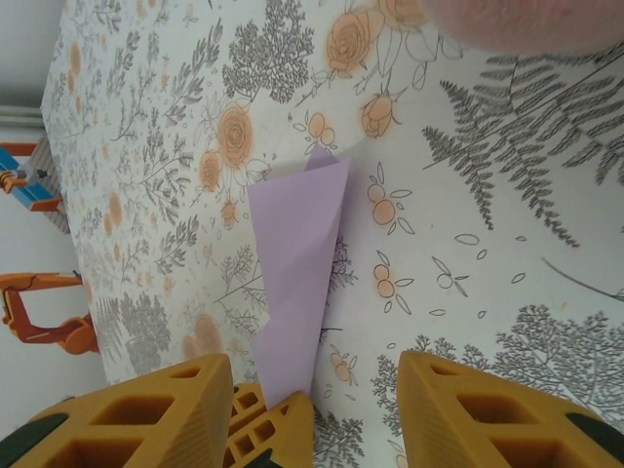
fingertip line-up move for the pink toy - 2 in right and 3 in up
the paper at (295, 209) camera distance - 8 in
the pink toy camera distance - 3 in
